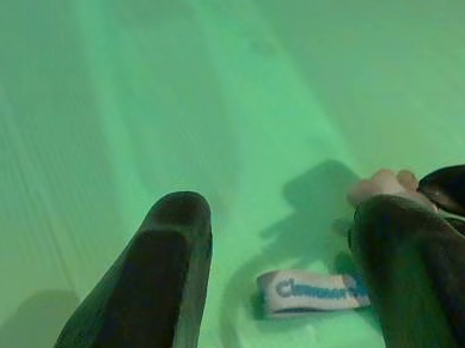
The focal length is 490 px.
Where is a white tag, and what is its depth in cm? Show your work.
Location: (293, 292)
Endpoints: (311, 272), (316, 311)
Size in pixels = sqrt((316 - 311)^2 + (311 - 272)^2) = 39 px
Actual size: about 1.5 cm
Distance from the camera = focal length * actual size / size in pixels = 490 * 1.5 / 39 = 18.8 cm
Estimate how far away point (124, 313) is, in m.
0.062
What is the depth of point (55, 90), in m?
0.239
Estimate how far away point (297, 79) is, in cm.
31.2
